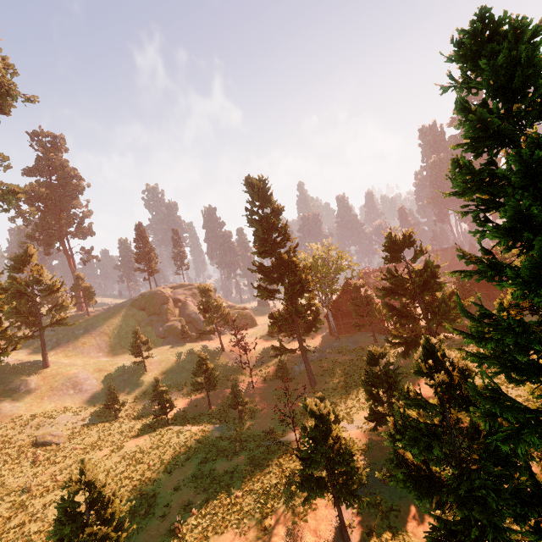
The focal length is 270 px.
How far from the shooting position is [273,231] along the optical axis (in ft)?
97.9

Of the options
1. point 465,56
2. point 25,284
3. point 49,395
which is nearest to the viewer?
point 465,56

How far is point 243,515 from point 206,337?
3979cm

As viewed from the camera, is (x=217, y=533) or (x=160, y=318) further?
(x=160, y=318)

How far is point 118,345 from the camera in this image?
46.5 meters

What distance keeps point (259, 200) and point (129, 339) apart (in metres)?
35.8

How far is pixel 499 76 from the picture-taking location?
5.67 metres

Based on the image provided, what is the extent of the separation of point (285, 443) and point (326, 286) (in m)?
24.8

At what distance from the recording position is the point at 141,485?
18047 millimetres

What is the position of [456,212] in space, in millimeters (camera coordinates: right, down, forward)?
(4949, -1567, 7215)

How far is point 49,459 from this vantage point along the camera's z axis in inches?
827

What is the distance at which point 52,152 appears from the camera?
60594mm

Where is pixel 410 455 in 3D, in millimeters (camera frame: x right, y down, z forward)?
(5016, 6632, 9758)

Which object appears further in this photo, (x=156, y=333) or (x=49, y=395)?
(x=156, y=333)

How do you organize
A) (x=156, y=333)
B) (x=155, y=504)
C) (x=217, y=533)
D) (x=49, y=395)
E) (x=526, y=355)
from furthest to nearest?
(x=156, y=333), (x=49, y=395), (x=155, y=504), (x=217, y=533), (x=526, y=355)

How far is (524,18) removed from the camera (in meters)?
6.03

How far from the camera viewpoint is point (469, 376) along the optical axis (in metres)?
7.44

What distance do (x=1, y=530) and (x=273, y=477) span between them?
48.3 ft

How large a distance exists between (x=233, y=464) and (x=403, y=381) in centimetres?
1696

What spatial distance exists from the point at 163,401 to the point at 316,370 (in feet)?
58.4

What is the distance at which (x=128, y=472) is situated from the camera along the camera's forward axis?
63.5 ft

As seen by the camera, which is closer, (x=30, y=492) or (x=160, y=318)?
(x=30, y=492)

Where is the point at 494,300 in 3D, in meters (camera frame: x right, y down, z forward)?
(32.35, 4.24, 39.28)
